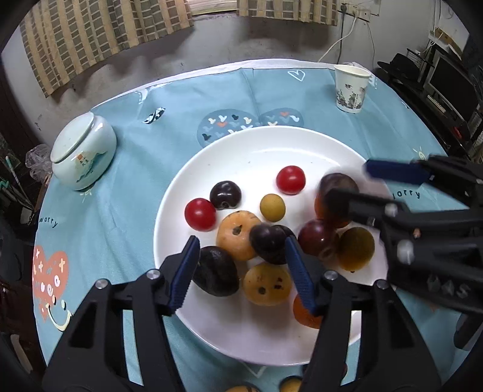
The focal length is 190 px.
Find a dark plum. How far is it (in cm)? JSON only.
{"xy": [269, 244], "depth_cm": 11.2}
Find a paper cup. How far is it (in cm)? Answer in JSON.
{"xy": [352, 89], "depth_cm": 24.3}
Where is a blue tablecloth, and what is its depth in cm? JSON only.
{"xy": [121, 169], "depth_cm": 24.2}
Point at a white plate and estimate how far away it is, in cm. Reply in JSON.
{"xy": [187, 187], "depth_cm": 19.3}
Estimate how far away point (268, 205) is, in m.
0.174
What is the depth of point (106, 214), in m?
0.199
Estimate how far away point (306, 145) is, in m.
0.219
